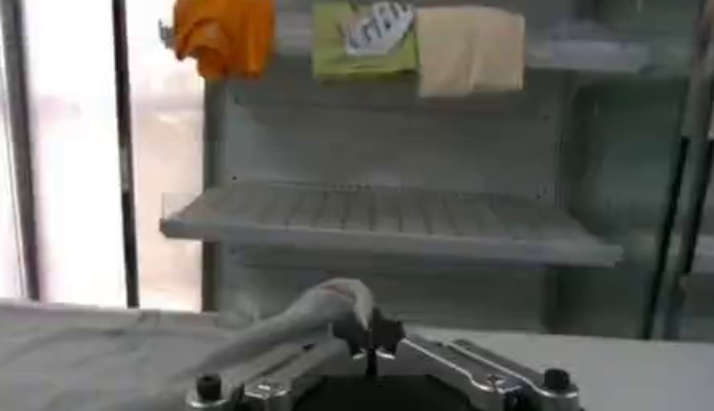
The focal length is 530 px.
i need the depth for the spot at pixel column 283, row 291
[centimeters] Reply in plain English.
The range from the camera to the spot at pixel column 283, row 291 is 143.5 cm.
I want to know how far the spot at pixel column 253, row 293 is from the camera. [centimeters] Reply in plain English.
In camera coordinates, the spot at pixel column 253, row 293 has a depth of 144.2 cm.
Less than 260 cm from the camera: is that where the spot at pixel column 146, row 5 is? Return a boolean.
true
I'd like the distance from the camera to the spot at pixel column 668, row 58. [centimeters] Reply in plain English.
Along the camera's viewing axis, the spot at pixel column 668, row 58 is 92.1 cm out.
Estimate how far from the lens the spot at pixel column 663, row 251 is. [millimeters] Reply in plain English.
Measured from the camera, the spot at pixel column 663, row 251 is 913 mm away.
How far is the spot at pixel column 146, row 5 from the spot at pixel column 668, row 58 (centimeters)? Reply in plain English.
The real-world distance between the spot at pixel column 146, row 5 and the spot at pixel column 668, row 58 is approximately 135.4 cm.
